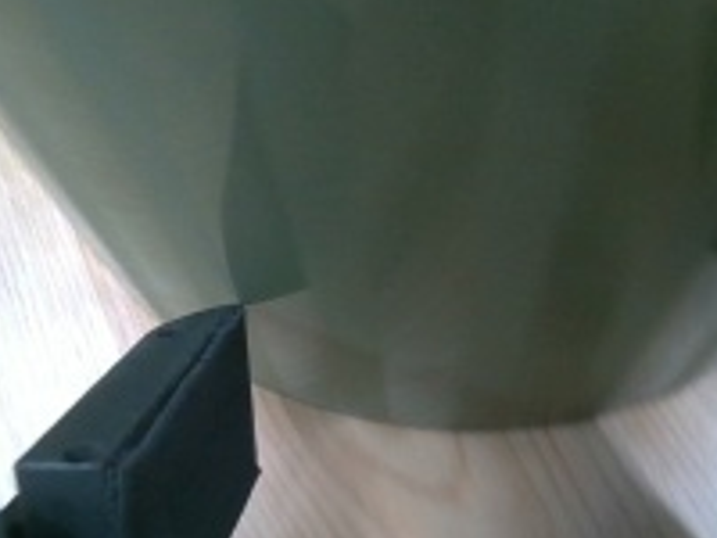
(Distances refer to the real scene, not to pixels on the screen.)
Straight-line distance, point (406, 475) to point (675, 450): 43 millimeters.
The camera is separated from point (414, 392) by 115 millimeters.
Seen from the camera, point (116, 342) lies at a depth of 135 millimeters.
